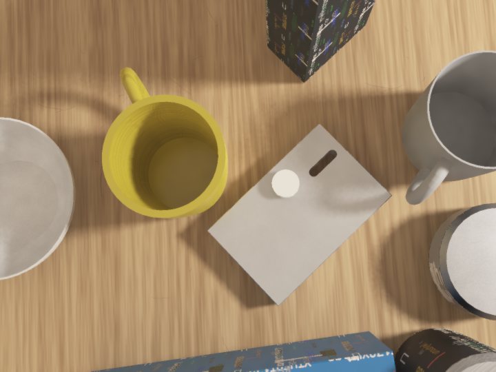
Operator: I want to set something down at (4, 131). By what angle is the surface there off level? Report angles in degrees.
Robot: 59
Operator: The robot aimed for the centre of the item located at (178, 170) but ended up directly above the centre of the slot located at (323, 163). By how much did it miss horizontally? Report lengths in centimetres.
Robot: 11.1
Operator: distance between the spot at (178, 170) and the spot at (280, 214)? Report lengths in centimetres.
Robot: 9.2
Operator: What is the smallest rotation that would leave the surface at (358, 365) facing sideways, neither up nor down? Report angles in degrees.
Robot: 90
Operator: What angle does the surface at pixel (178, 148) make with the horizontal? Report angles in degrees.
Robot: 0
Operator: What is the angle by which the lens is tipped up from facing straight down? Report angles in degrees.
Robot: 7
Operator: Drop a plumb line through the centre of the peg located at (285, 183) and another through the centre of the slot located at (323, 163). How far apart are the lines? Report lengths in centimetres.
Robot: 3.4
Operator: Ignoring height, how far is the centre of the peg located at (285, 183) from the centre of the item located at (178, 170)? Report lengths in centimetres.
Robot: 8.3
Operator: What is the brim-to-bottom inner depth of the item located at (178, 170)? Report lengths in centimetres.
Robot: 8.4
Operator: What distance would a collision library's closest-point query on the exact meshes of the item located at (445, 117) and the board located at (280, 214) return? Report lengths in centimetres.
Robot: 1.1
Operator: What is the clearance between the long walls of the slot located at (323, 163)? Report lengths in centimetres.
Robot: 0.7
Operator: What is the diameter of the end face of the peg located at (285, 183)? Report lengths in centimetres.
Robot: 2.1
